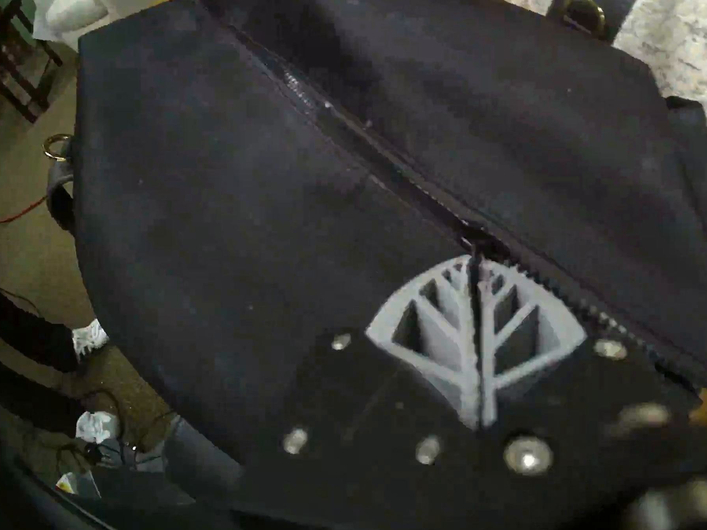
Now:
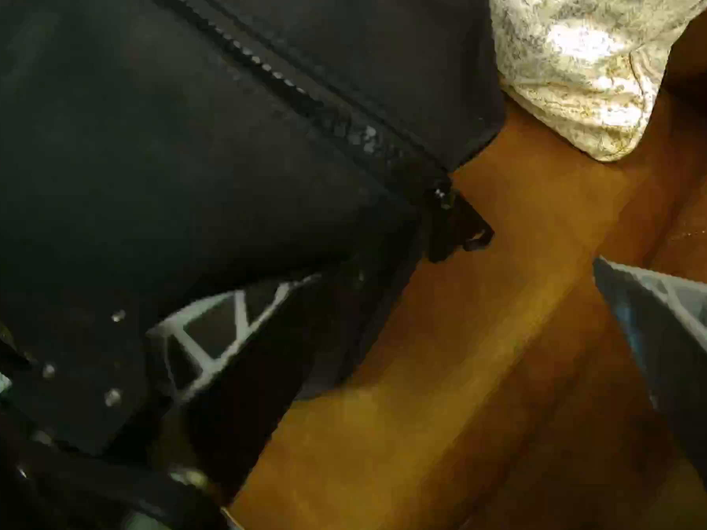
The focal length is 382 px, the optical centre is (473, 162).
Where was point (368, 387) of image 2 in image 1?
hidden
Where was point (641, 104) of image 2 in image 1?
out of view
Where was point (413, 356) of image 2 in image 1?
hidden
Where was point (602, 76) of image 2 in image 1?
out of view
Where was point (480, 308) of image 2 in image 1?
hidden
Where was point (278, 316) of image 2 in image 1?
on the gripper
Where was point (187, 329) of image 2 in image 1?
on the gripper
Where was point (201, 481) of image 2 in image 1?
on the gripper
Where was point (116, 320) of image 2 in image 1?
on the gripper
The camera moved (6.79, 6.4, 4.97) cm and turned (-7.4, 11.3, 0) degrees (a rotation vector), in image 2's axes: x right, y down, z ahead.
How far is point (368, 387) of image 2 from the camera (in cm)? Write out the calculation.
In image 1: hidden, so can't triangulate
Estimated depth: about 23.4 cm
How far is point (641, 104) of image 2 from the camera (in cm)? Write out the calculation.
In image 1: out of view, so can't triangulate
Estimated depth: about 26.4 cm
